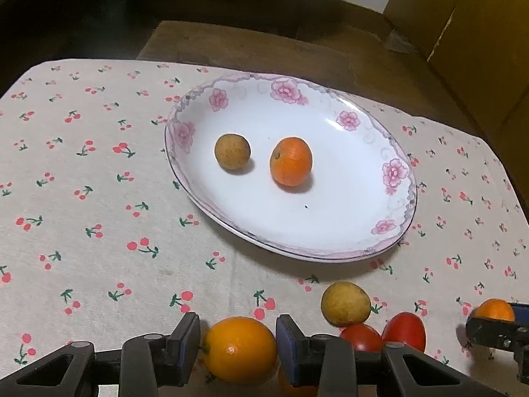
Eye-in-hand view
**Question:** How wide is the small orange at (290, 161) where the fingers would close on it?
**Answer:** 3 centimetres

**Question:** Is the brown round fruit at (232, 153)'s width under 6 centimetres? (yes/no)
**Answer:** Yes

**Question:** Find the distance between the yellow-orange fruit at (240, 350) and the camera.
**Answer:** 14 centimetres

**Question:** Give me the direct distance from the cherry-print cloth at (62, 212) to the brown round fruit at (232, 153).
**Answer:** 12 centimetres

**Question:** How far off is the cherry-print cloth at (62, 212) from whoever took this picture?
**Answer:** 20 centimetres

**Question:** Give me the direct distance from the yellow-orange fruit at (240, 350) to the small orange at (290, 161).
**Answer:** 13 centimetres

